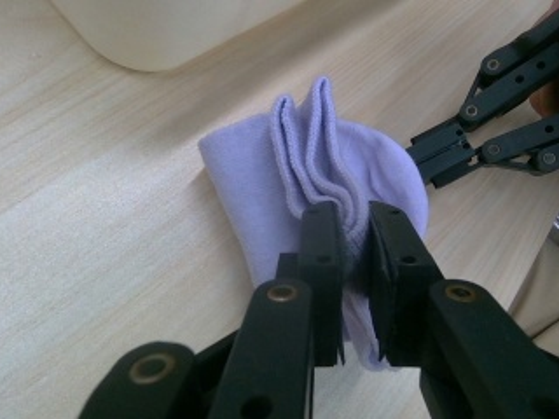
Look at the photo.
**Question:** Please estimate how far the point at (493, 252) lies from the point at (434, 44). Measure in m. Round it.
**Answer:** ~0.13 m

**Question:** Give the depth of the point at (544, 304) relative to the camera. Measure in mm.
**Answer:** It's about 292 mm away.

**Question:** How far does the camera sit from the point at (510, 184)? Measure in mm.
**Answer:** Roughly 223 mm from the viewpoint.

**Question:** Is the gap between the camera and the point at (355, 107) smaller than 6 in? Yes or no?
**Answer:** no

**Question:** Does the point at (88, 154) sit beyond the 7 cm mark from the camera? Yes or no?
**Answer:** yes

